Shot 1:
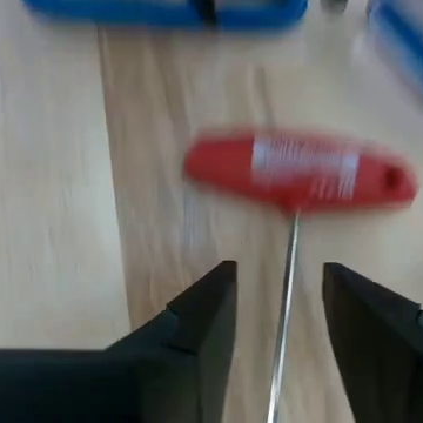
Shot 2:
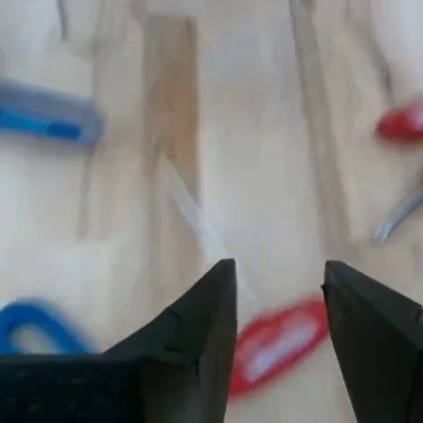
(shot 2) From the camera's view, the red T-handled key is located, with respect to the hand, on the right.
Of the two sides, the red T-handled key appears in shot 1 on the right.
